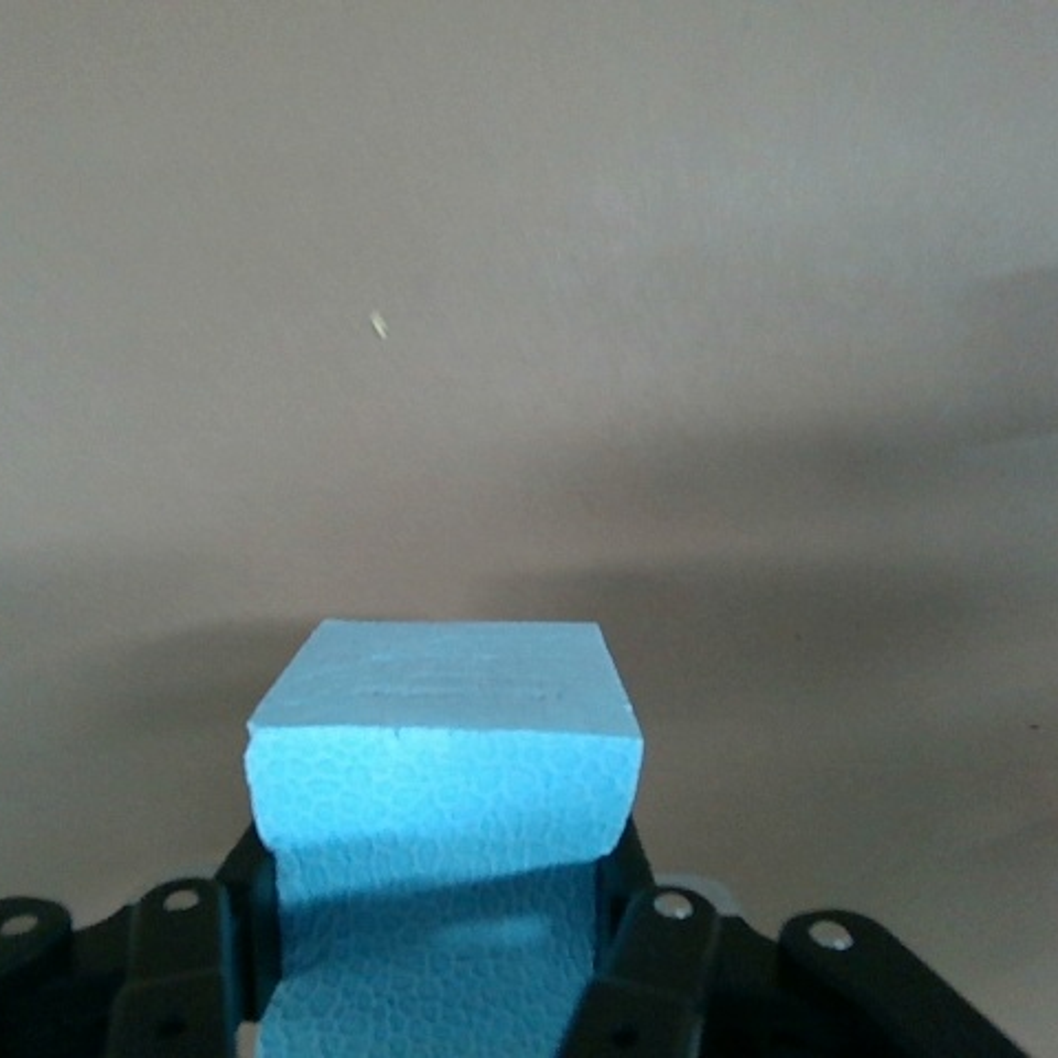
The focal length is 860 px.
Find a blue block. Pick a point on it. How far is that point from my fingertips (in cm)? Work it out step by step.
Where the fingertips would meet: at (449, 861), depth ≈ 16.4 cm
Blue block: at (444, 770), depth ≈ 12.7 cm
Forward = object depth - fingertip depth = 12.7 - 16.4 = -3.7 cm
Right of the fingertips ≈ 0.2 cm
Down from the fingertips ≈ -2.8 cm
Total distance = √(forward² + right² + down²) = √((-3.7)² + 0.2² + (-2.8)²) = 4.6 cm
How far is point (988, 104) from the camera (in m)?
0.310
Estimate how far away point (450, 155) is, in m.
0.274
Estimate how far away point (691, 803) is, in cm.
31.3
